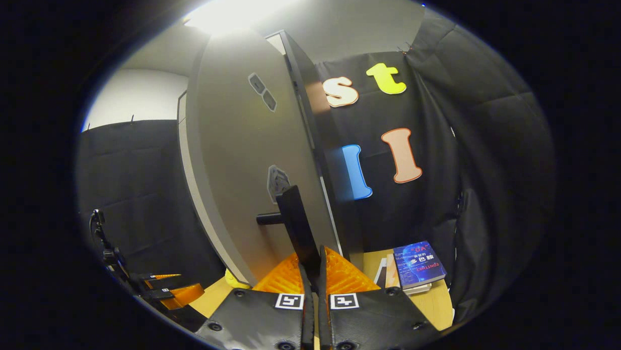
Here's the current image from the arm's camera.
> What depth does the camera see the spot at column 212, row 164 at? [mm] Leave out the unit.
100
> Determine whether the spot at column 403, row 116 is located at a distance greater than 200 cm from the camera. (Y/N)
N
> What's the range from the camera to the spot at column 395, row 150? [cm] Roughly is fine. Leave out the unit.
74
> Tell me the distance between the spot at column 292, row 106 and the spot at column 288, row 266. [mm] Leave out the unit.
272
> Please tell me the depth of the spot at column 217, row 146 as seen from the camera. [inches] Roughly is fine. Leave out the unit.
4
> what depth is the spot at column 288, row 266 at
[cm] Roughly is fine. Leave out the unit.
11
